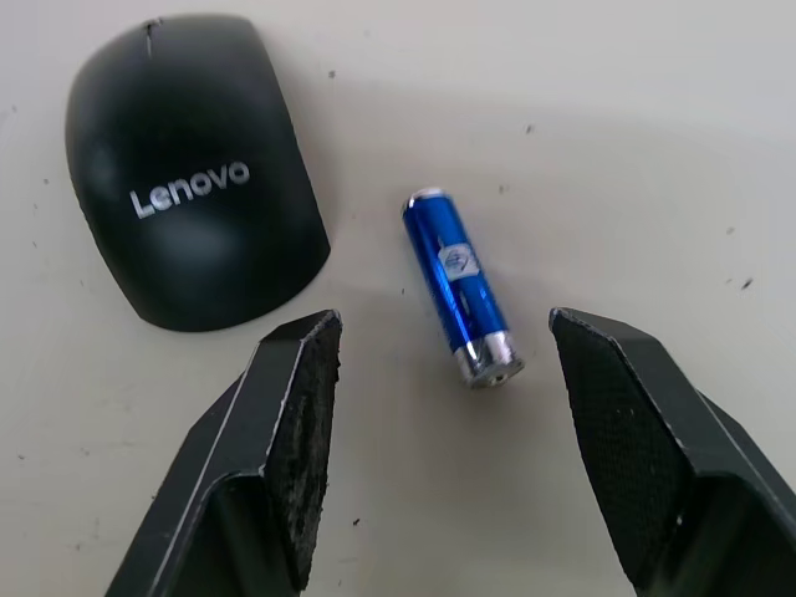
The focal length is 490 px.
The blue battery located at (459, 290) is at a depth of 11 cm.
The overall length of the blue battery located at (459, 290) works out to 5 cm.
